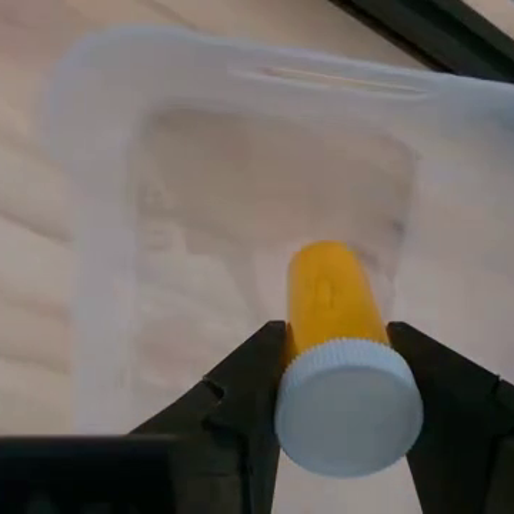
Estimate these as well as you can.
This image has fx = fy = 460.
For a two-finger grasp, how wide is the round white cap at <350, 400>? (in millimeters) No need to be exact. Just the number. -> 25
Estimate the distance from the camera to the round white cap at <350, 400>. (in millimeters) No need to be exact. Just the number. -> 76
